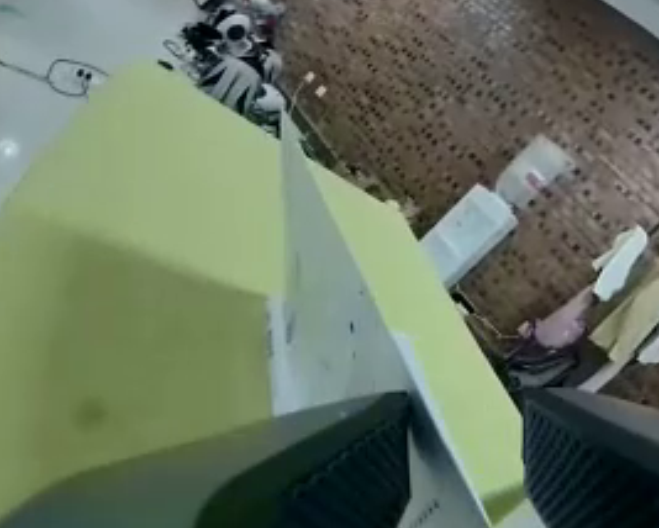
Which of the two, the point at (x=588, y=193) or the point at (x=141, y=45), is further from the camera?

The point at (x=141, y=45).

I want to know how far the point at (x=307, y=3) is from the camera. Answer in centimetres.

349 centimeters.

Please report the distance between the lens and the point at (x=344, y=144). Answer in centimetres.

307 centimeters.

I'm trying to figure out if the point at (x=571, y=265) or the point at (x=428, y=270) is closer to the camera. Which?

The point at (x=428, y=270).

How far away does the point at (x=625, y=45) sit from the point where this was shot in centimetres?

171 centimeters.

